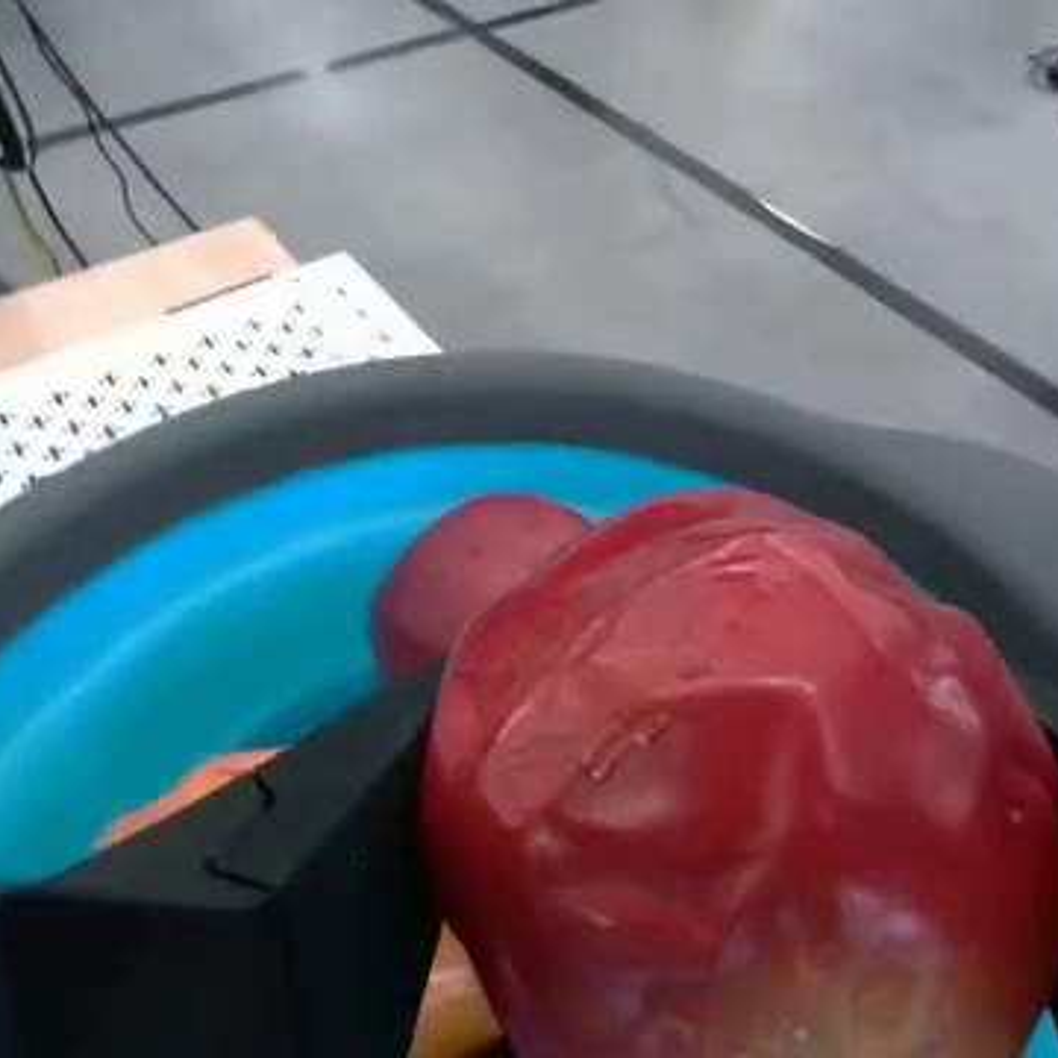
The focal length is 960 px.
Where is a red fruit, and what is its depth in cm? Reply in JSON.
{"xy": [742, 824], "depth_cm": 7.0}
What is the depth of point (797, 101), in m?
2.619
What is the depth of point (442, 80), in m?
2.658
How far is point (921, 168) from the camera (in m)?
2.394
